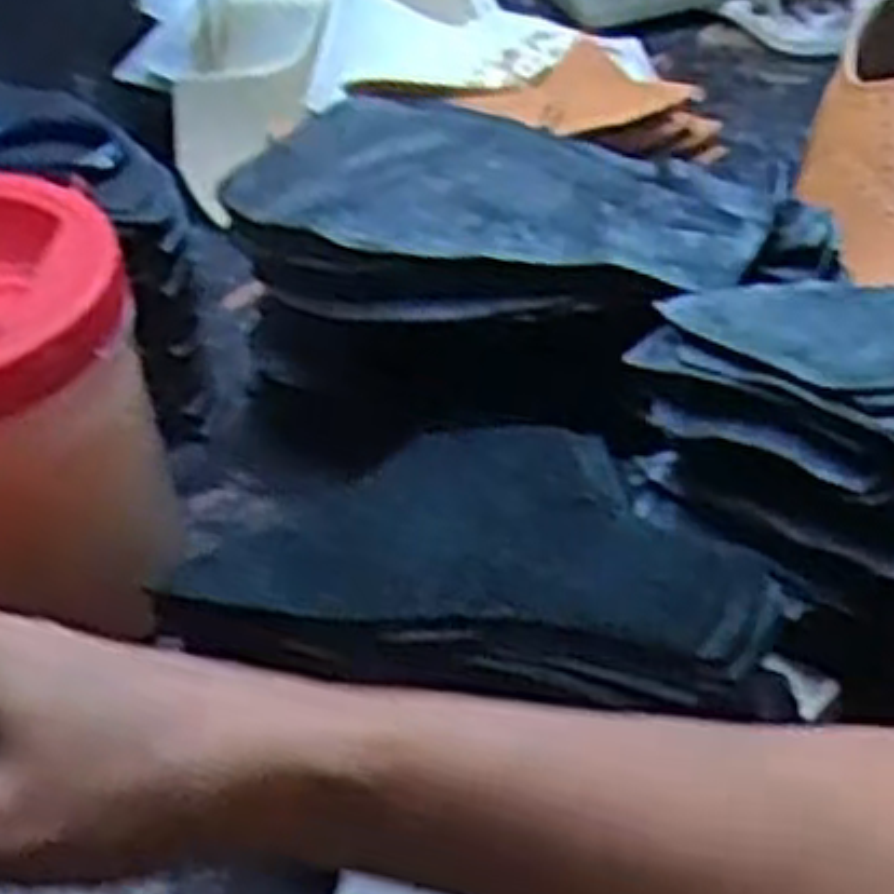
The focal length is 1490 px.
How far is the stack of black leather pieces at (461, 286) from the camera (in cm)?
59.7
